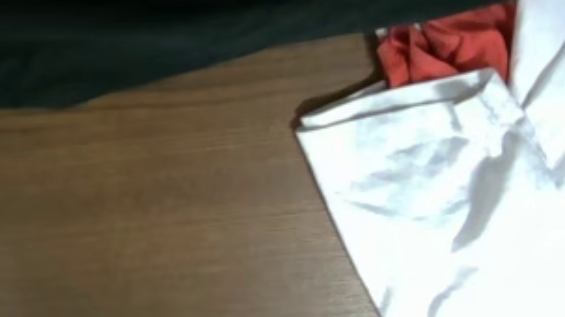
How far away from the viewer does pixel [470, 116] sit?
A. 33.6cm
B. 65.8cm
A. 33.6cm
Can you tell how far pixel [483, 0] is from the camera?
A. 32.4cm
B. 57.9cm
A. 32.4cm
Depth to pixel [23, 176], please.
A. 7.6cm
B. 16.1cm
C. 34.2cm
C. 34.2cm
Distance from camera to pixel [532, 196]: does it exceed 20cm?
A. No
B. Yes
B. Yes
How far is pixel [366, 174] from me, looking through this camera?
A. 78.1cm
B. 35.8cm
B. 35.8cm
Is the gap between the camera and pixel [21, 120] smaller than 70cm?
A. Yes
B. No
A. Yes
